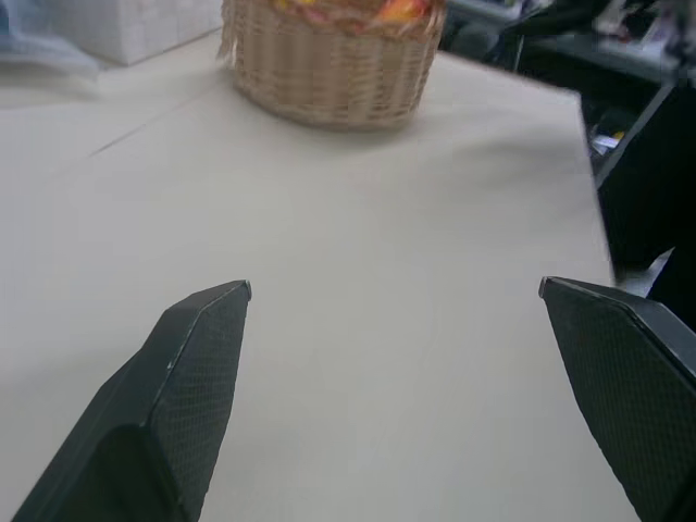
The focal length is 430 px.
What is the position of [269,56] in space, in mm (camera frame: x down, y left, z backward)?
(-174, 66, -359)

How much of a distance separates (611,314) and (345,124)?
0.342 meters

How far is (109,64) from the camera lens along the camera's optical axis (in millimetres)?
388

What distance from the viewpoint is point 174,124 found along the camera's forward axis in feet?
1.118

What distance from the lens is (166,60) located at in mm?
420

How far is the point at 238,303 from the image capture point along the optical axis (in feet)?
0.304

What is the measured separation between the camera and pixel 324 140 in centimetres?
36.0

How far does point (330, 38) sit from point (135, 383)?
0.334 m

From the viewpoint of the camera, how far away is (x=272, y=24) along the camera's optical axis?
0.342 meters

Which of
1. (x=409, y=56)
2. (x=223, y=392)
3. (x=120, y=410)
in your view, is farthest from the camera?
(x=409, y=56)

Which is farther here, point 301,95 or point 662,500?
point 301,95

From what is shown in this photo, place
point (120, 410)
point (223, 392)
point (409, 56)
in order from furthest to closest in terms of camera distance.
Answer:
point (409, 56), point (223, 392), point (120, 410)

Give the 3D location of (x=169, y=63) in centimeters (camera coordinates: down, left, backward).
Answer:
(-19.5, 17.5, -41.5)

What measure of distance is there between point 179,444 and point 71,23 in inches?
17.17

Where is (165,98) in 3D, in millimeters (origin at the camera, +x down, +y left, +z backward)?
(-142, 157, -368)

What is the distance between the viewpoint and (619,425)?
0.071m

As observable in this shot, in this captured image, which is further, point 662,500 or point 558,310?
point 558,310

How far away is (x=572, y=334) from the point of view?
3.46 inches

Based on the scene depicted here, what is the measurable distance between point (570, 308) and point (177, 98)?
14.78 inches

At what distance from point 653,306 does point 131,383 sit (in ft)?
0.279

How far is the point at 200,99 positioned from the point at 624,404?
0.390 m

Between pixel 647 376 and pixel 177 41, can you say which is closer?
pixel 647 376

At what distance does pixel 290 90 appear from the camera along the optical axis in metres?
0.368
